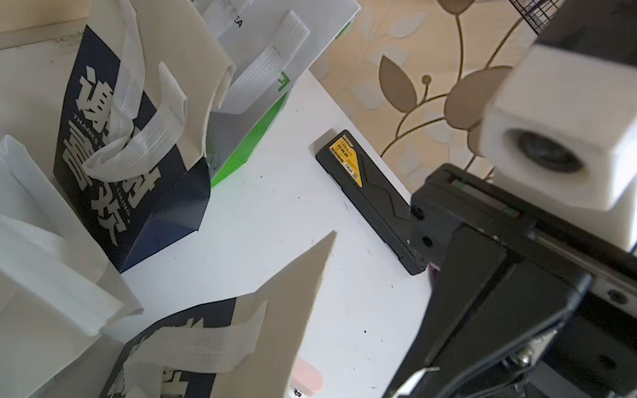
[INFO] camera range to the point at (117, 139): 26.5cm
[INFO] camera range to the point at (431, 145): 74.4cm
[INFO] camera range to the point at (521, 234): 15.8cm
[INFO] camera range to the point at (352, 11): 30.4cm
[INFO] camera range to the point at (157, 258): 37.2cm
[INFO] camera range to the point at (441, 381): 14.4cm
